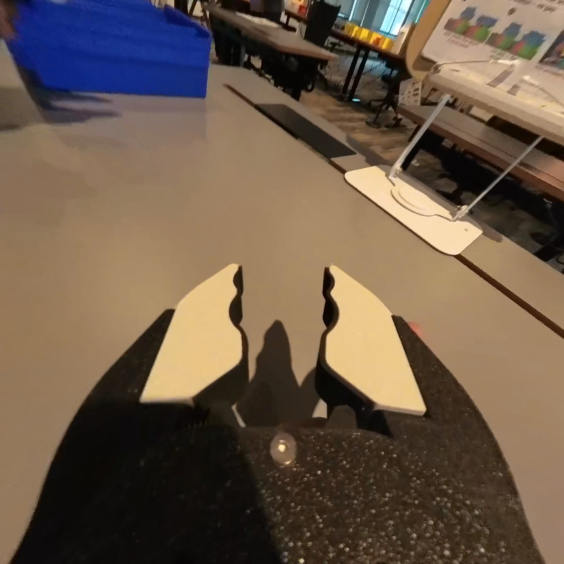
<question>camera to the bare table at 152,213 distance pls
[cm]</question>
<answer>around 25.7cm</answer>
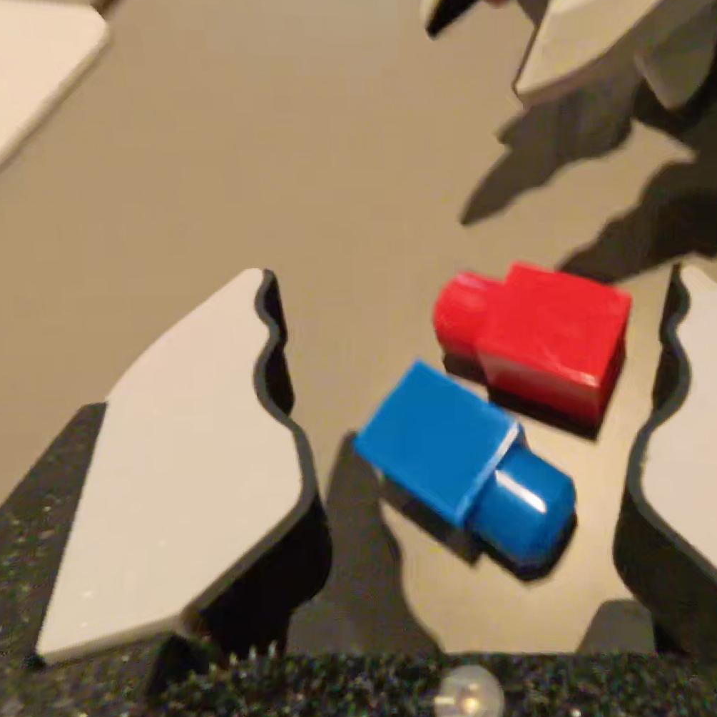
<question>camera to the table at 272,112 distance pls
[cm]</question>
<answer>around 28.4cm</answer>
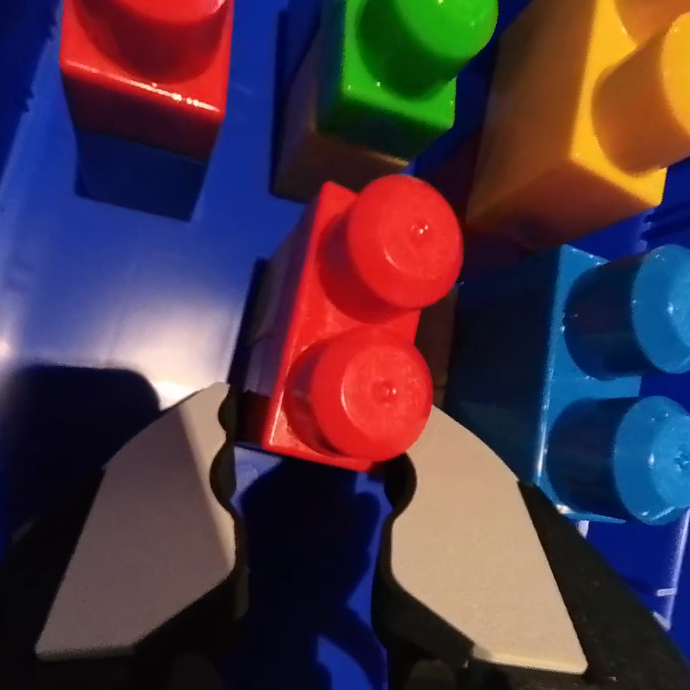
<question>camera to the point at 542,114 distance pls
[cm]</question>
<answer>around 13.5cm</answer>
